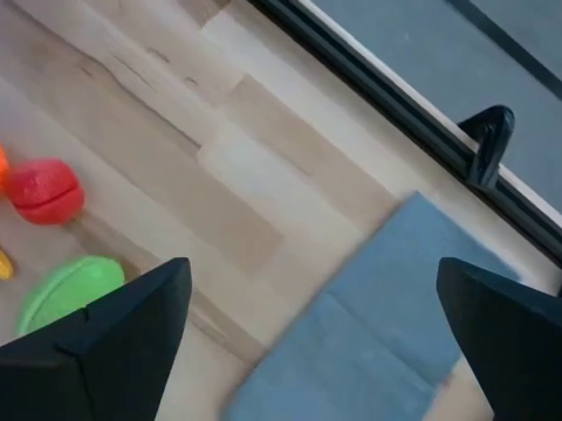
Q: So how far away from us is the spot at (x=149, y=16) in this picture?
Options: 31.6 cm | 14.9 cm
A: 31.6 cm
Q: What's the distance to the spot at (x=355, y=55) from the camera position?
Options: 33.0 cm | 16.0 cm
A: 33.0 cm
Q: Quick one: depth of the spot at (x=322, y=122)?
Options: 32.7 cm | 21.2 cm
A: 32.7 cm
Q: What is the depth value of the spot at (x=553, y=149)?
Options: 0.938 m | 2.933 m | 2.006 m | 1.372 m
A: 1.372 m
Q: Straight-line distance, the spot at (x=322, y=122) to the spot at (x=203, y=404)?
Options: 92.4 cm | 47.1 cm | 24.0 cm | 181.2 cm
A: 24.0 cm
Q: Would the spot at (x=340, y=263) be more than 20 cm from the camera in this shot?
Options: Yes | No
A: Yes
